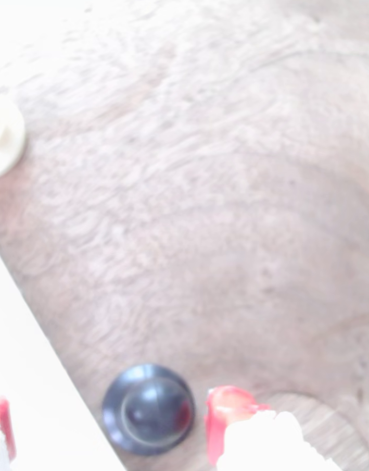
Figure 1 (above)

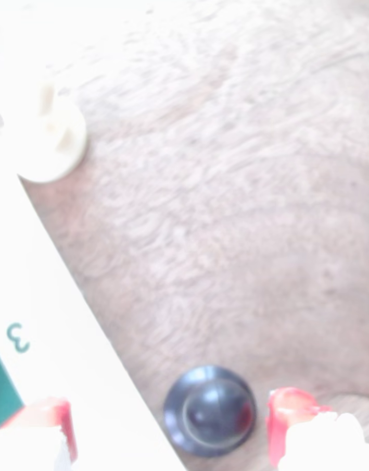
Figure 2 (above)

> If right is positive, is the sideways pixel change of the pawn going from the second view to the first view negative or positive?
Negative.
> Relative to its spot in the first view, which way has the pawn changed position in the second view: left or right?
Right.
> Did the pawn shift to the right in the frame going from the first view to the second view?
Yes.
